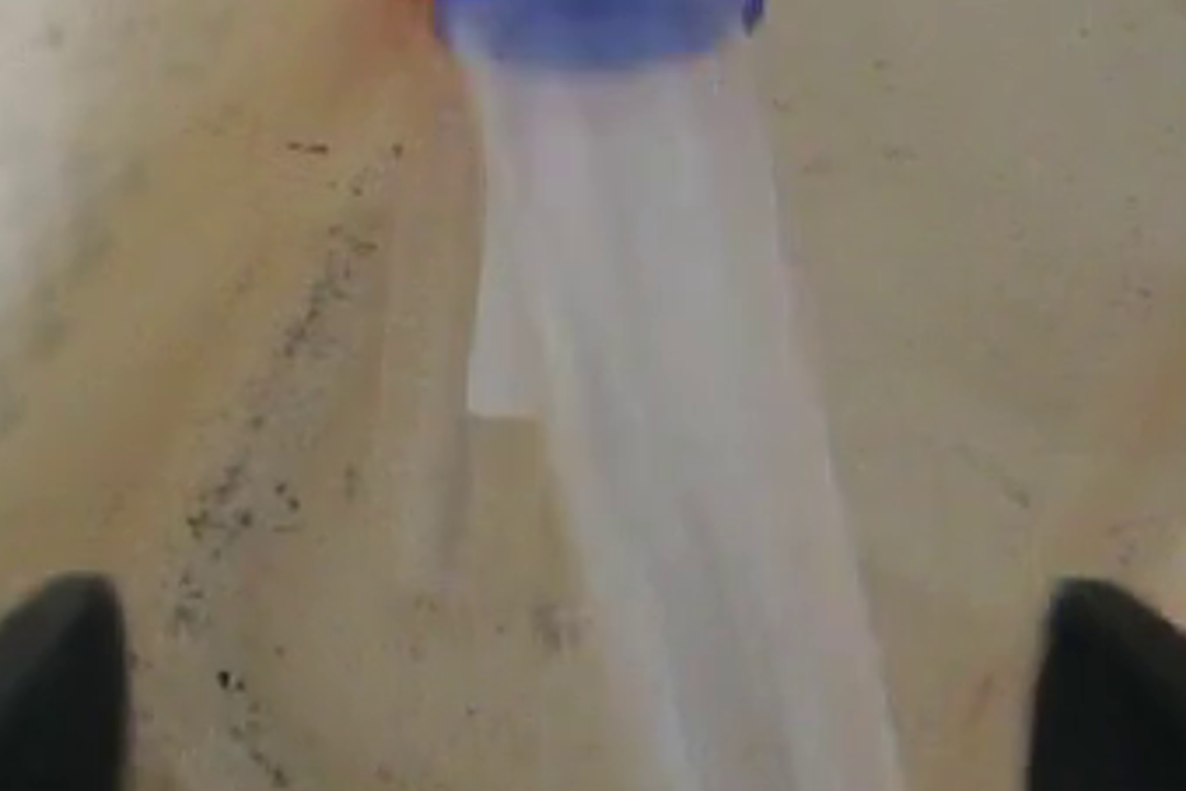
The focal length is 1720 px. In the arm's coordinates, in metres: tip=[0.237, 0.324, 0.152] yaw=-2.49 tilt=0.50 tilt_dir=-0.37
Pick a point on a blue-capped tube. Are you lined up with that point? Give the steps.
Blue-capped tube: at (673, 533)
Going straight down, the gripper lands at: (849, 516)
Gap right in the image: about -0.027 m
Gap up in the image: about -0.003 m
Image right, in the arm's axes = (cos(yaw), sin(yaw)) = (cos(-2.49), sin(-2.49)) = (-0.795, -0.606)
Image up, in the arm's axes = (-sin(yaw), cos(yaw)) = (0.606, -0.795)
Move = gap right * image right + gap up * image up = -0.027 * (-0.795, -0.606) + (-0.003) * (0.606, -0.795) = (0.020, 0.019) m
Goal = tip + move = (0.237, 0.324) + (0.020, 0.019) = (0.257, 0.343) m
Length of the move = sqrt(0.020^2 + 0.019^2) = 0.028 m
Lined up (within 0.02 m)? 0.028 >= 0.02, so no
